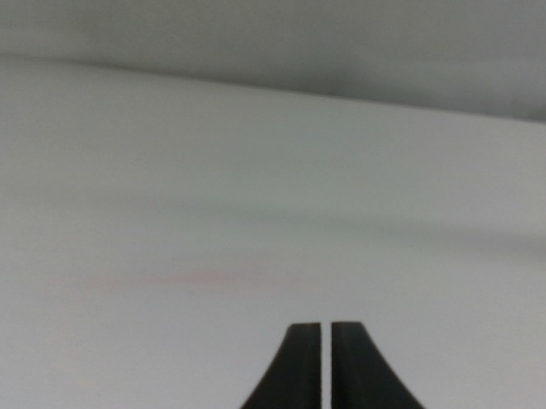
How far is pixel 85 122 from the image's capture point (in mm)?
490

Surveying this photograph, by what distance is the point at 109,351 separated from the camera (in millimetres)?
298

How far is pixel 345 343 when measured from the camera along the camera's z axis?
0.343ft

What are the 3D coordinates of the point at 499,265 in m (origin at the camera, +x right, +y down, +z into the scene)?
(0.150, 0.040, 0.374)

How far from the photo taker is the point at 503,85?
564mm

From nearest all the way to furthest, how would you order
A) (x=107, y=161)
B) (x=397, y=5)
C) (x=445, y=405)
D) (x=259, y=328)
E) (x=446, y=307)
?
(x=445, y=405) < (x=259, y=328) < (x=446, y=307) < (x=107, y=161) < (x=397, y=5)

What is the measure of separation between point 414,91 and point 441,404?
362mm

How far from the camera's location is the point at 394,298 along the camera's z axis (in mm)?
342

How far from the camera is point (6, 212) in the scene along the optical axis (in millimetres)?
387

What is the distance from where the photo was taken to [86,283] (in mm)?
338

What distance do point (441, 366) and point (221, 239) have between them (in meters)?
0.16

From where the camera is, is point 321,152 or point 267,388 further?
point 321,152

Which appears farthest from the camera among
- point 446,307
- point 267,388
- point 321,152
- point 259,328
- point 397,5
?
point 397,5

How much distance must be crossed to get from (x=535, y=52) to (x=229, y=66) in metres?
0.29

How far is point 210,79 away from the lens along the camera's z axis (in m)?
0.57

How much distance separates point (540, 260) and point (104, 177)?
0.31m

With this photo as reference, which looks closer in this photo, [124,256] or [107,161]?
[124,256]

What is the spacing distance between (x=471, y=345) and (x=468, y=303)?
33mm

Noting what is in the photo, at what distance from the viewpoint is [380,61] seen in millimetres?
554

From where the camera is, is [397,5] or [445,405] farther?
[397,5]

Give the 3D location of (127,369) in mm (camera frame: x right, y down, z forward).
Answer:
(-73, 83, 290)

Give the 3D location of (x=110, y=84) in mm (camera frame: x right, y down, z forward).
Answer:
(-153, -114, 552)

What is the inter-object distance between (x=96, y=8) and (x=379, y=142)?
0.29m
